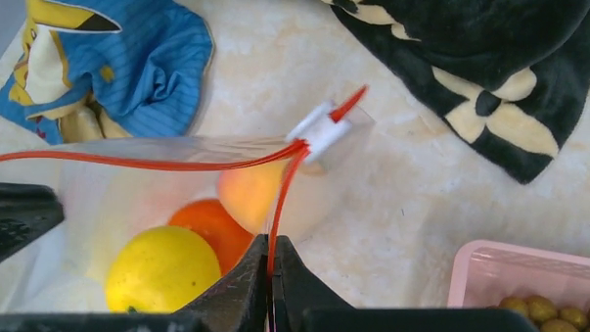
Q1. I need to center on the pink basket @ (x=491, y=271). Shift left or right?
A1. right

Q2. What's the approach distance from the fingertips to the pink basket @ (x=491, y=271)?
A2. about 9 centimetres

